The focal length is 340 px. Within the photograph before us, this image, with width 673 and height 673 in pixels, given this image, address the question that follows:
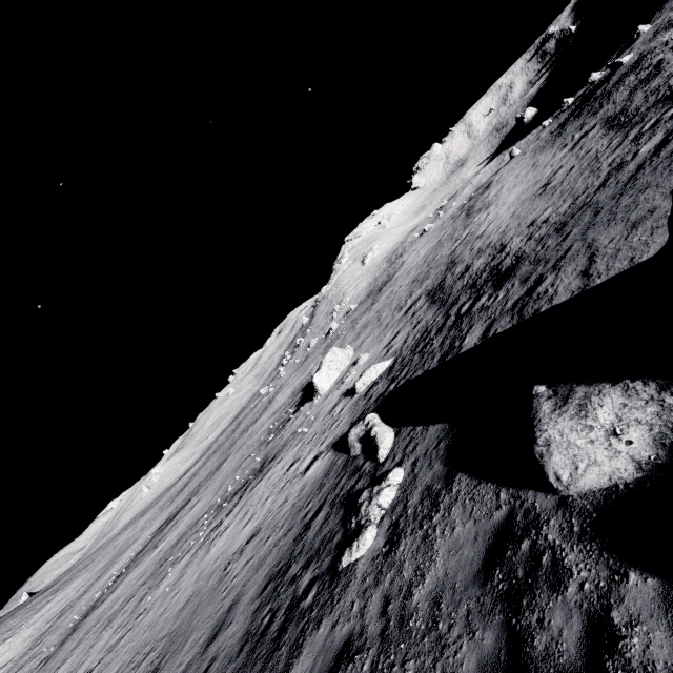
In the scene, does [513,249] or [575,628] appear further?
[513,249]

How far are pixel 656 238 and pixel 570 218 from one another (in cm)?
806

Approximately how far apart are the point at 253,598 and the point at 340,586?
17.8ft

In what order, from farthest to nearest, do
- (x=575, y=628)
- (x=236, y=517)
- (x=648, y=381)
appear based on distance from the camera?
1. (x=236, y=517)
2. (x=648, y=381)
3. (x=575, y=628)

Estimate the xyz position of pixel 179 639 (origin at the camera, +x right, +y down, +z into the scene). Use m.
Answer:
(-6.59, 12.72, 14.11)

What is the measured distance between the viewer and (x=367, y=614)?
693 cm

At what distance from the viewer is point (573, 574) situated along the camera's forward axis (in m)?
4.39

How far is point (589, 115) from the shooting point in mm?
32375

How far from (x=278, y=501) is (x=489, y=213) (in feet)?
109

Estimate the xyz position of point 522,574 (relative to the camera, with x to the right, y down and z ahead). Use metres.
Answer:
(2.73, 3.50, 4.95)

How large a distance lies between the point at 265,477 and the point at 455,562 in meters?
19.6

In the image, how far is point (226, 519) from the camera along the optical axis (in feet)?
74.5

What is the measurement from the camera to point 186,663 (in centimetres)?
1205

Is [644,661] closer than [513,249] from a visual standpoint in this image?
Yes

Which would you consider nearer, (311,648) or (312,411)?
(311,648)

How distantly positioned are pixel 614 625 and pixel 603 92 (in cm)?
4787

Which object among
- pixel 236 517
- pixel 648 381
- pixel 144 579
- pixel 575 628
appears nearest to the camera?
pixel 575 628

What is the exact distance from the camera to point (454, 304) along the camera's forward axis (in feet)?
65.1

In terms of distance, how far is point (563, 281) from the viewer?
10.9m

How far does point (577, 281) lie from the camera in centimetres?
1009

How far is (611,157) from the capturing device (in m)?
18.0

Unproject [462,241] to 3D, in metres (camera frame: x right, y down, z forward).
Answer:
(13.13, -9.94, 35.16)

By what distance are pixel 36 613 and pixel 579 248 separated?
277ft
